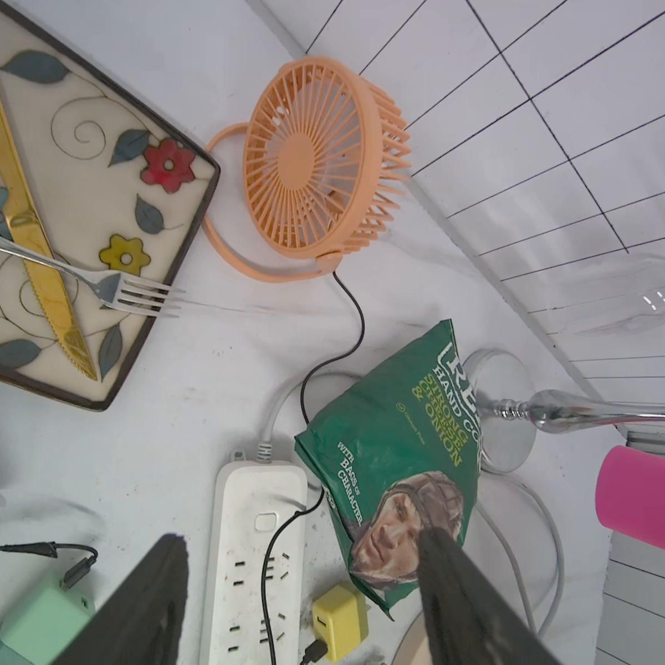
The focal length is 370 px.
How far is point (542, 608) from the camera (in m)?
0.535
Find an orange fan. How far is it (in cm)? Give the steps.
Pixel: (328, 148)
Edge pixels: (225, 259), (386, 94)
Apparent span = sqrt((386 - 225)^2 + (259 - 94)^2) = 231 px
Physical span ≈ 16.6 cm
Depth = focal length * physical span / apparent span = 370 * 16.6 / 231 = 26.6 cm
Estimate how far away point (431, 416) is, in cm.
31.8
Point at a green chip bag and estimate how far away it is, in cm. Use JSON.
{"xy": [387, 446], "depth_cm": 29.4}
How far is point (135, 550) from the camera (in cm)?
27.6
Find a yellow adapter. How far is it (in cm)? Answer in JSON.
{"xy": [339, 608], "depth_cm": 32.9}
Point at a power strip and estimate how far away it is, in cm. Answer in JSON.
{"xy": [261, 492], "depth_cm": 30.0}
